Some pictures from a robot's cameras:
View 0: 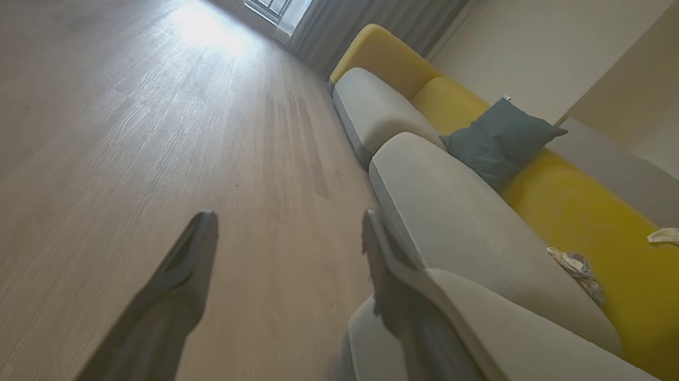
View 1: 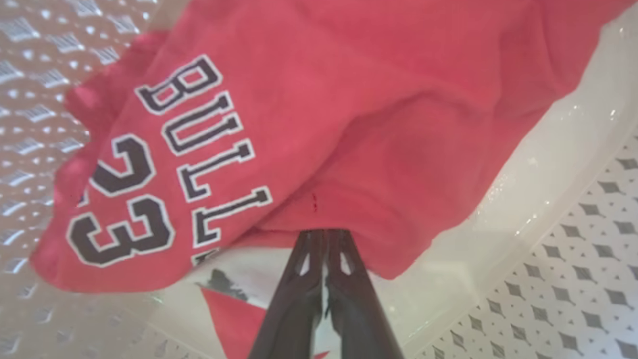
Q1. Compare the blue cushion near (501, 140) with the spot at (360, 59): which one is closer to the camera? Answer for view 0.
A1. blue cushion near (501, 140)

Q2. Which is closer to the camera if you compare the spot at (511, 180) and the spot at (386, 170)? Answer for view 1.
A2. spot at (386, 170)

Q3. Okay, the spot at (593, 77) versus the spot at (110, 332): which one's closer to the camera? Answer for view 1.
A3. spot at (593, 77)

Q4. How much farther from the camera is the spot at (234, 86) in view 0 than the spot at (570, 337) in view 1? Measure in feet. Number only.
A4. 5.5

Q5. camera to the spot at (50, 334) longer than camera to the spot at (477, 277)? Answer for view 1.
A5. Nope.

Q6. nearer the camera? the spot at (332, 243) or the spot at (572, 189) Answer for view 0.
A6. spot at (332, 243)

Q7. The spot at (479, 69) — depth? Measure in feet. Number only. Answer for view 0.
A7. 10.0

